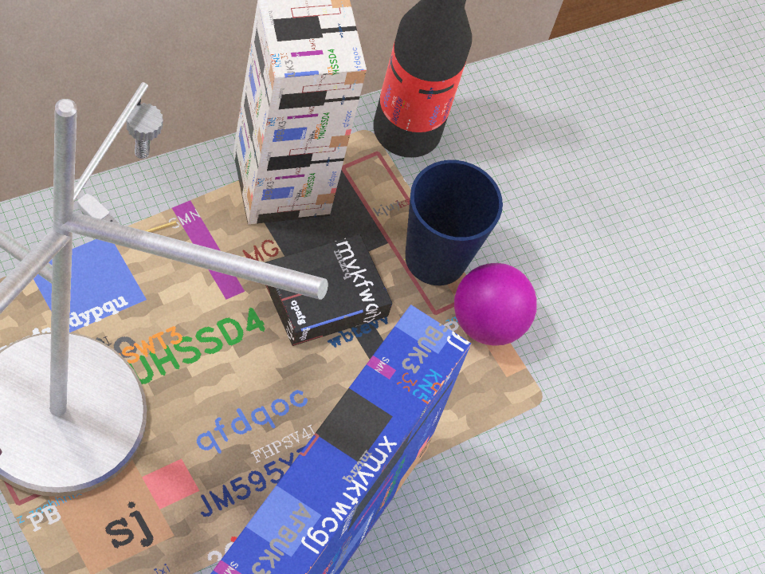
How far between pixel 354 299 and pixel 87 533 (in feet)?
0.93

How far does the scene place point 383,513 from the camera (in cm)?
156.6

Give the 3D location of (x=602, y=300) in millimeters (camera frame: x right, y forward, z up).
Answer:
(183, 1686, -12)

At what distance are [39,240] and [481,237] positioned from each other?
35.7cm

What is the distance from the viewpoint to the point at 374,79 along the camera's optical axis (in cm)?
248.9

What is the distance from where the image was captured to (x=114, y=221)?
1.65 m

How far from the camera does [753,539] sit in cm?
160.3

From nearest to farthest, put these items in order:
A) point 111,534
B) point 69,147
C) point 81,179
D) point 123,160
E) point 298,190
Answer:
point 69,147 → point 81,179 → point 111,534 → point 298,190 → point 123,160

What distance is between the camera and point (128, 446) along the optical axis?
1.54 meters

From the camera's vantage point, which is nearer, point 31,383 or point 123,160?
point 31,383

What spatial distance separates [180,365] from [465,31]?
13.66 inches

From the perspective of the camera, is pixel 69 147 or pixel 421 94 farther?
pixel 421 94

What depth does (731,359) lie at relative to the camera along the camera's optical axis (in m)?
1.68

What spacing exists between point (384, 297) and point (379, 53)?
0.86 m

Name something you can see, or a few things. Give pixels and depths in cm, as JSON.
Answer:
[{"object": "box", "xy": [344, 296], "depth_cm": 162.3}, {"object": "plug", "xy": [94, 208], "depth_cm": 164.6}]

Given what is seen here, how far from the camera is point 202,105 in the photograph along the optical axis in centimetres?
236.9

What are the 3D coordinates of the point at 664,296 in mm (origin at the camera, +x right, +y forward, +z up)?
(236, 1697, -8)

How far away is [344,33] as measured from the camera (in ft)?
4.95
